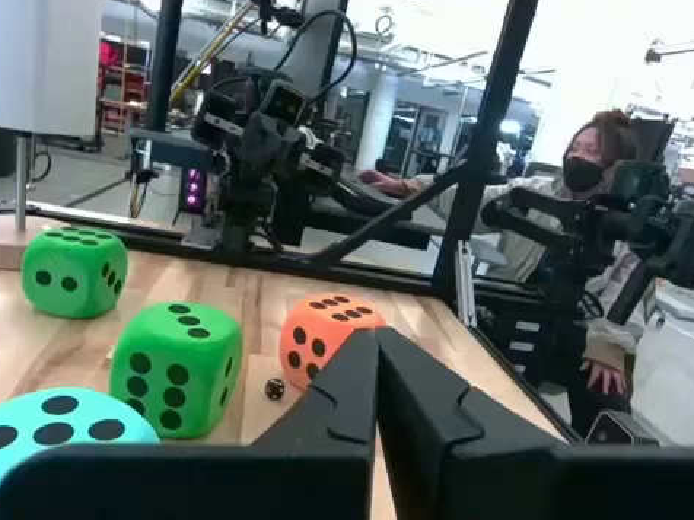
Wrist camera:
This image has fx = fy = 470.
Input: Someone faces the lens and wants the orange die located at [325, 316]. Starting from the green die located at [180, 345], which way should they reach, their right or left?
Output: left
Input: If the teal die located at [57, 417] slid steadily leftward across the picture while the orange die located at [325, 316] stayed put, would their side-to-side gap shrink at first?
Output: no
Input: Suppose the teal die located at [57, 417] gets packed so it sits right over the green die located at [180, 345]. In the photo, does the teal die located at [57, 417] move left or right?
Output: right
Input: If the camera focused exactly on the orange die located at [325, 316], would the teal die located at [57, 417] be blurred because it lies behind the focus or in front of the focus?
Output: in front of the focus
